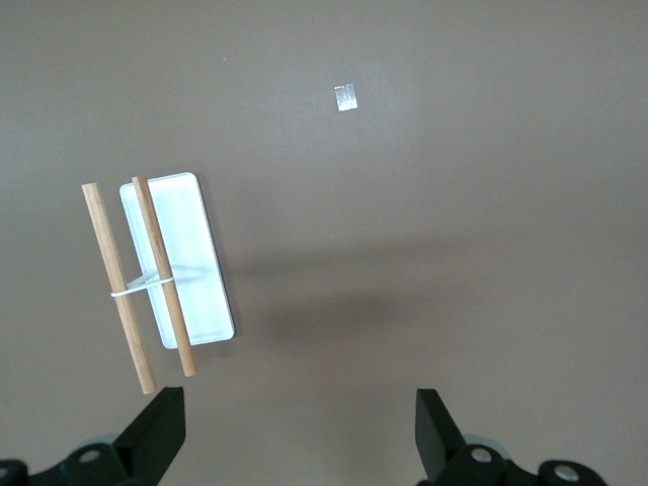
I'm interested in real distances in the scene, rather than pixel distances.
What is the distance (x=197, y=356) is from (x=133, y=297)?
127 millimetres

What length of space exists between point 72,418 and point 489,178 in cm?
70.9

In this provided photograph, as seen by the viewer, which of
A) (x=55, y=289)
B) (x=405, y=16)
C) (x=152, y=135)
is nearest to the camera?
(x=405, y=16)

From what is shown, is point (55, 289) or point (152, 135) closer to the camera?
point (152, 135)

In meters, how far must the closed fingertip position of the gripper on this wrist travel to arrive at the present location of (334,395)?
0.450

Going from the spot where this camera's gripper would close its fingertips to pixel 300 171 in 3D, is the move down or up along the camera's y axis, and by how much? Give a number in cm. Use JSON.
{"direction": "up", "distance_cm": 16.2}

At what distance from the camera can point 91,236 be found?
1.778 feet

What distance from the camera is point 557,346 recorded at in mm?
563

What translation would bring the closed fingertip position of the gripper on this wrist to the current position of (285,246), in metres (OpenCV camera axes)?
(-0.048, -0.063, 0.376)

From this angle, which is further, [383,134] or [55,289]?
[55,289]

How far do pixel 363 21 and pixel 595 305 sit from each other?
0.496m

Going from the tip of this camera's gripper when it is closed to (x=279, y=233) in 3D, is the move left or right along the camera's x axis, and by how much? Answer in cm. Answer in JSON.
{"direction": "left", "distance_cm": 5.4}

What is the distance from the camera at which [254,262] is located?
54.6 centimetres

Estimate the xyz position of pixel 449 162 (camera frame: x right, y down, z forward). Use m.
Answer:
(0.160, -0.111, 0.514)

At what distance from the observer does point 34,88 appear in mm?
504

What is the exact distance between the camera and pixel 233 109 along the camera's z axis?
0.505 meters

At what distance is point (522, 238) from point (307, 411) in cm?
39.9

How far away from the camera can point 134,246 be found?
54.4 cm

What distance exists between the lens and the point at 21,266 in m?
0.553

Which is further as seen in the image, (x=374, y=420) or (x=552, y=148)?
(x=374, y=420)

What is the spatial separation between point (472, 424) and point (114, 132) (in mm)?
658

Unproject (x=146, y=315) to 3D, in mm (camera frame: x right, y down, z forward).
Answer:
(-261, 98, 564)

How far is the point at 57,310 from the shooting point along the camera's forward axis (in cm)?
56.5

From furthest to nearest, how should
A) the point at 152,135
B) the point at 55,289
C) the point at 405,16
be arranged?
the point at 55,289
the point at 152,135
the point at 405,16

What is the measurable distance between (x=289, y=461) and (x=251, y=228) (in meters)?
0.370

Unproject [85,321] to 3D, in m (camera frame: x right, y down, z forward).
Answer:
(-0.352, 0.108, 0.568)

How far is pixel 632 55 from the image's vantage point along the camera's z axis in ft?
1.587
